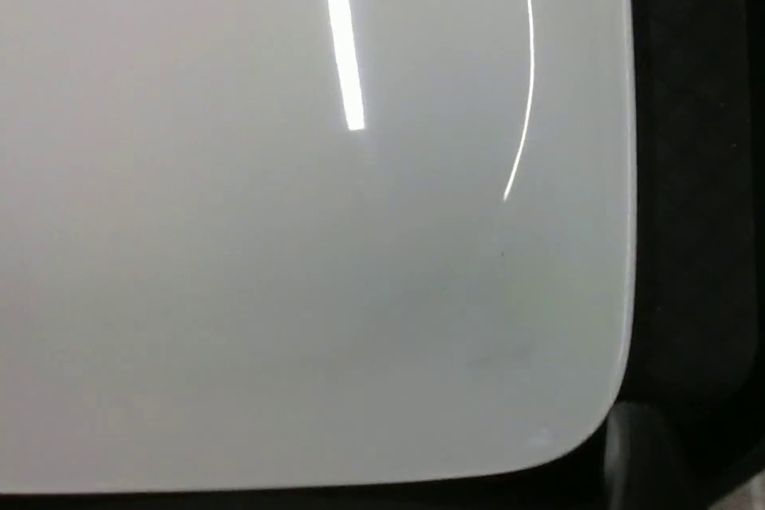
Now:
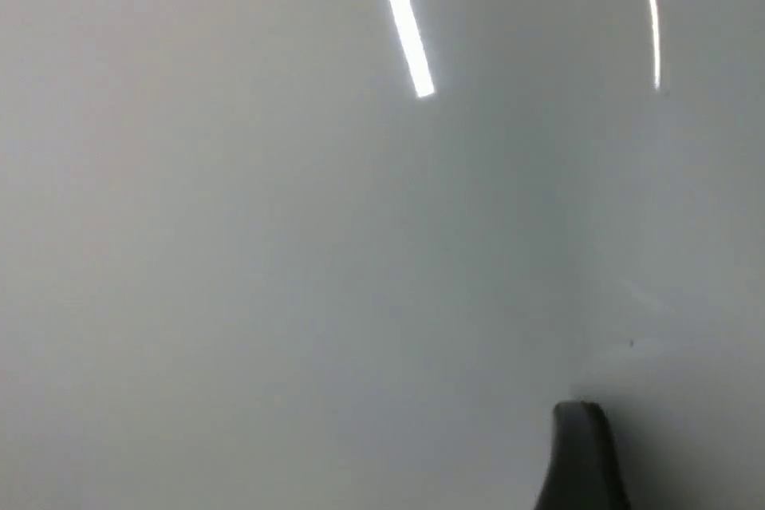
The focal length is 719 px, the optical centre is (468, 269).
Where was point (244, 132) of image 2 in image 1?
[285, 102]
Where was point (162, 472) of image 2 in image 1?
[176, 325]
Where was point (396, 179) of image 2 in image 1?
[378, 145]
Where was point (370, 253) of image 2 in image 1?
[353, 190]
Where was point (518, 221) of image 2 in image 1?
[449, 182]
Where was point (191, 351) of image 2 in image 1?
[218, 240]
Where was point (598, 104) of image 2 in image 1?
[505, 119]
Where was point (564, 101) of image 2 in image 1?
[486, 115]
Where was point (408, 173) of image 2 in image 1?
[386, 143]
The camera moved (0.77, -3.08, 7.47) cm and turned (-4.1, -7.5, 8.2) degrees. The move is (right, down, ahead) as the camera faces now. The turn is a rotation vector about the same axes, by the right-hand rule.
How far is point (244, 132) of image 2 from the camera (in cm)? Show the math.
Same point in image 1: (285, 102)
Lens distortion: small
With the camera's turn undone = (285, 102) rotated by (4.1, 7.5, -8.2) degrees = (355, 73)
Shift in x = 355 − 244 = 111 px
Pixels from centre = 355 − 468 = -113 px
Depth = (focal length × move right − pixels from centre × move ahead) / shift = (719 × 0.77 − (-113) × 7.47) / 111 = (553.63 − (-844.11)) / 111 = 1397.74 / 111 = 12.6 cm
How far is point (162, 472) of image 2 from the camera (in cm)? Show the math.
Same point in image 1: (176, 325)
Lens distortion: small
With the camera's turn undone = (176, 325) rotated by (4.1, 7.5, -8.2) degrees = (288, 305)
Shift in y = 305 − 472 = -167 px
Pixels from centre = 305 − 269 = 36 px
Depth = (focal length × move down − pixels from centre × move ahead) / shift = (719 × (-3.08) − 36 × 7.47) / (-167) = (-2214.52 − 268.92) / (-167) = -2483.44 / (-167) = 14.9 cm
